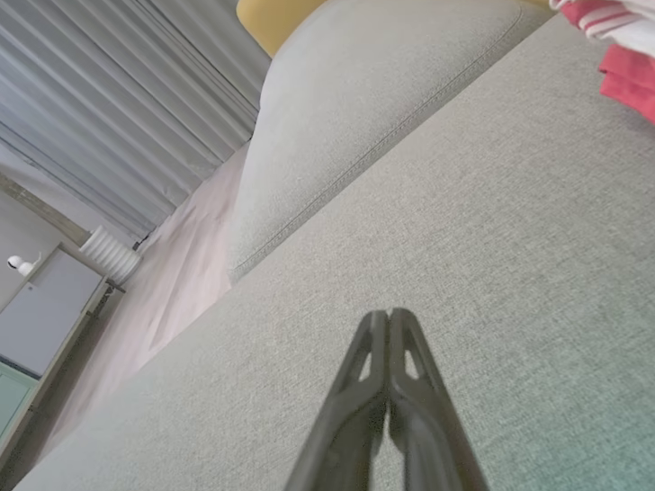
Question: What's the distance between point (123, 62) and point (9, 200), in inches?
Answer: Around 49.5 inches.

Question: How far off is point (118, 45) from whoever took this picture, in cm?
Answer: I'd estimate 338.8 centimeters.

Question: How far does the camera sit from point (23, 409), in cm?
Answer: Point (23, 409) sits about 210.1 centimeters away.

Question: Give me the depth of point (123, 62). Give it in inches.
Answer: Around 135.3 inches.

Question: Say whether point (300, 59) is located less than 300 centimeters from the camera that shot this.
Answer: Yes

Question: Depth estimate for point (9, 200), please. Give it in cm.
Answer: It's about 338.0 centimeters away.

